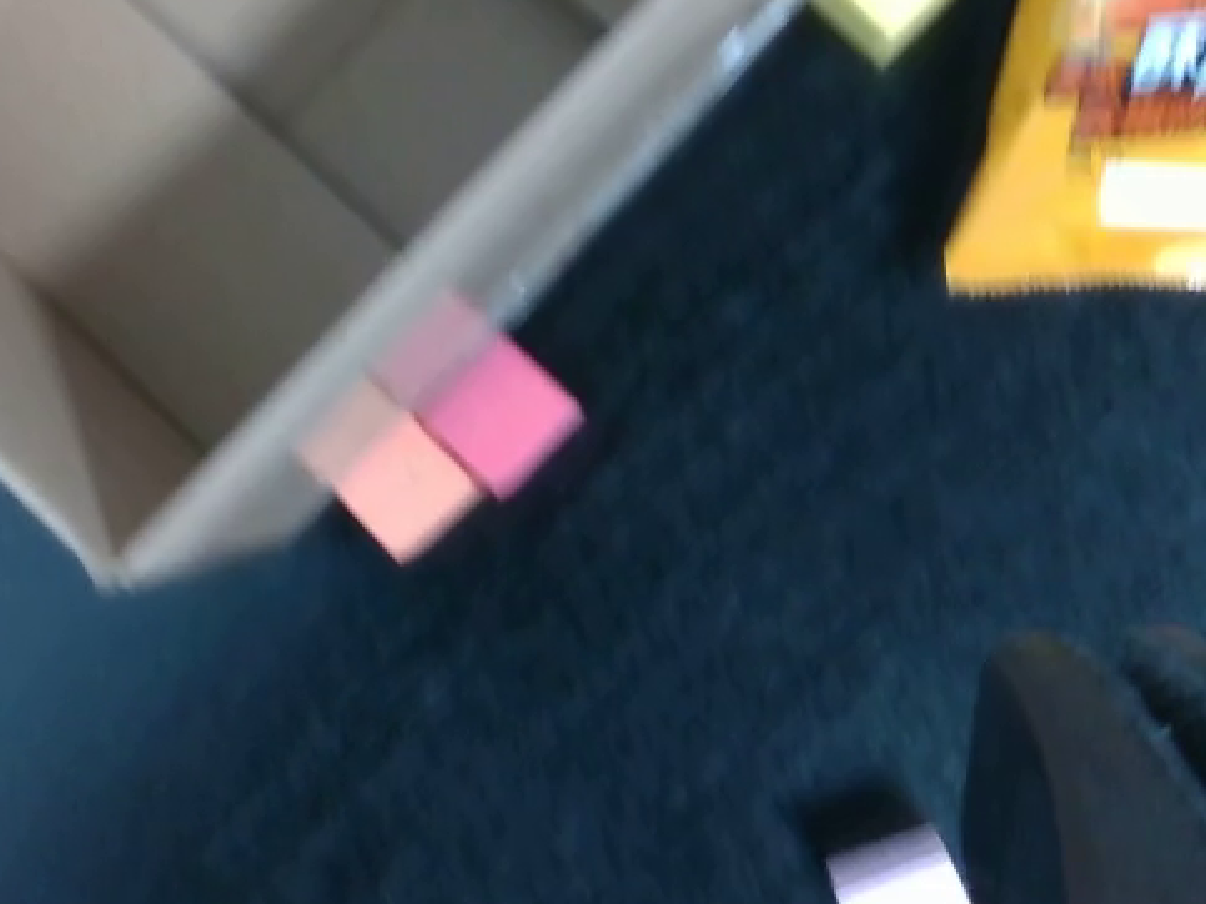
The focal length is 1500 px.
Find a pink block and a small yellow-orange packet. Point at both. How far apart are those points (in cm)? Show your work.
Pink block: pixel (503, 415), depth: about 48.3 cm
Small yellow-orange packet: pixel (1147, 131), depth: about 44.7 cm
Gap across the image: about 20.7 cm
Depth gap = 48.3 - 44.7 = 3.6 cm
Total distance = sqrt(gap across the image^2 + depth gap^2) = sqrt(20.7^2 + 3.6^2) = 21.0 cm
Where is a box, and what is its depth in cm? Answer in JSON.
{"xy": [143, 73], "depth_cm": 53.6}
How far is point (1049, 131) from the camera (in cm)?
46.0
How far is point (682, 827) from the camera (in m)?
0.491
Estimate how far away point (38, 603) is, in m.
0.533
